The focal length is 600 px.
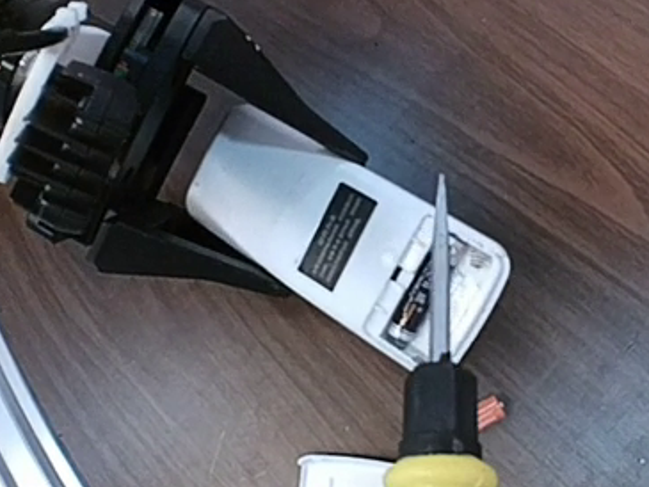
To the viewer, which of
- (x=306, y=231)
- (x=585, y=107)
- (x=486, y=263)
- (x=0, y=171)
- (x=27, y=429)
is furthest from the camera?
(x=27, y=429)

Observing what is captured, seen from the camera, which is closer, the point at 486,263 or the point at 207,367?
the point at 486,263

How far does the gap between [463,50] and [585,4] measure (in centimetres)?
7.2

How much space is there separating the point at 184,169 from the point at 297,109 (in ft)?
0.37

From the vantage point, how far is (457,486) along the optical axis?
8.4 cm

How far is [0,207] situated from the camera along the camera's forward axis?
1.180 feet

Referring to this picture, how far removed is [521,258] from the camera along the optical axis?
24.3 cm

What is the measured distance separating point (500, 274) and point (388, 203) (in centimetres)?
4.6

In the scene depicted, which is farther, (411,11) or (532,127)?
(411,11)

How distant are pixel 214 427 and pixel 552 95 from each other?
21.9 centimetres

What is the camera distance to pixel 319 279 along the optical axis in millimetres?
219

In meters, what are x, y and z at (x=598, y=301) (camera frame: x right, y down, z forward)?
(0.110, 0.023, 0.226)

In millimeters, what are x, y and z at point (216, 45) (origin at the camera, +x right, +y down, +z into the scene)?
(-38, -66, 195)

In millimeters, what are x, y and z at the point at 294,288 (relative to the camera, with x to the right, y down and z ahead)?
(-11, 17, 225)

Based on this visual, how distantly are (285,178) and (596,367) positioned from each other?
142mm

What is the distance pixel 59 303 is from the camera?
0.32m

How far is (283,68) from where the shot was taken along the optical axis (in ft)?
1.05

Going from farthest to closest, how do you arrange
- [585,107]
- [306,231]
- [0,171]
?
1. [585,107]
2. [306,231]
3. [0,171]

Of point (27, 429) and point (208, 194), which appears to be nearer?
point (208, 194)

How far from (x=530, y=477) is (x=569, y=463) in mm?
16

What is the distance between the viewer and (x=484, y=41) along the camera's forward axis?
28.7 cm

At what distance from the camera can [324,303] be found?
218mm

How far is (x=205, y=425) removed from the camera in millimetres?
262
